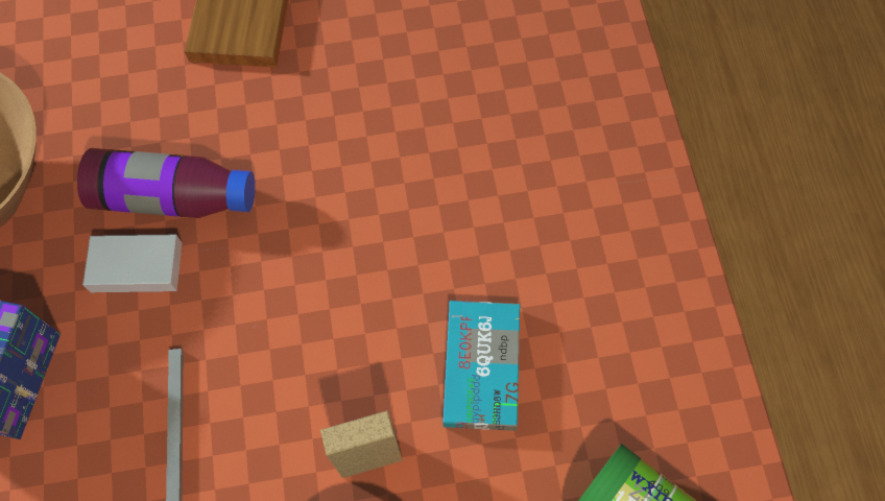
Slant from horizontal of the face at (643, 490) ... 16°
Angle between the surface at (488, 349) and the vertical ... 90°
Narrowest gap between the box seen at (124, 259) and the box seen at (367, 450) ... 7 inches
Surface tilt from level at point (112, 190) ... 44°
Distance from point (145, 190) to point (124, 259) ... 2 inches
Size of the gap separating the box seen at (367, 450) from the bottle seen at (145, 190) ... 7 inches
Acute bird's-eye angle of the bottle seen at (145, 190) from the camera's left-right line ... 6°
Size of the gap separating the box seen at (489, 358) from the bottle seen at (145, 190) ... 6 inches
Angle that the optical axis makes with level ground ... 67°
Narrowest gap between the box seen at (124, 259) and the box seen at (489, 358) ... 8 inches
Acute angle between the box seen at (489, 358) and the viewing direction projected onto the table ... 5°
